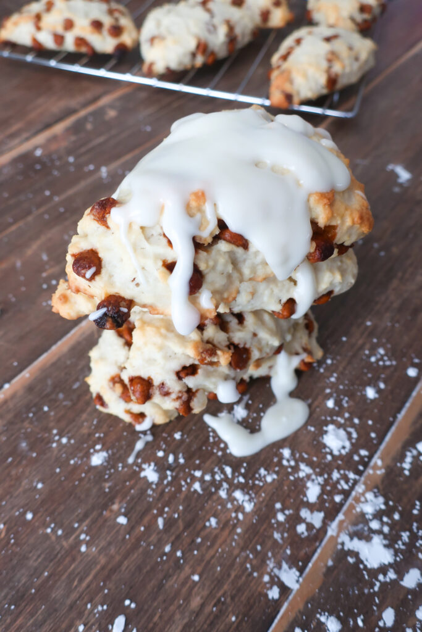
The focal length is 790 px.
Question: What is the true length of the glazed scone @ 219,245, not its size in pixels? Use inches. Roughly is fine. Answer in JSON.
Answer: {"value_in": 4}

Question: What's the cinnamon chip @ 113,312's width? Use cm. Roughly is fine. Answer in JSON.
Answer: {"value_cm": 1}

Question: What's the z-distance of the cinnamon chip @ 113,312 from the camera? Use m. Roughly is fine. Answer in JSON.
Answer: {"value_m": 0.22}

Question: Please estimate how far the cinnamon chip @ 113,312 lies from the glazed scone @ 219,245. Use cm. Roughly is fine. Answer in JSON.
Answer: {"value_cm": 3}

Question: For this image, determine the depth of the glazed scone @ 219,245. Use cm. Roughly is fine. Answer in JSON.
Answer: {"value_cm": 22}

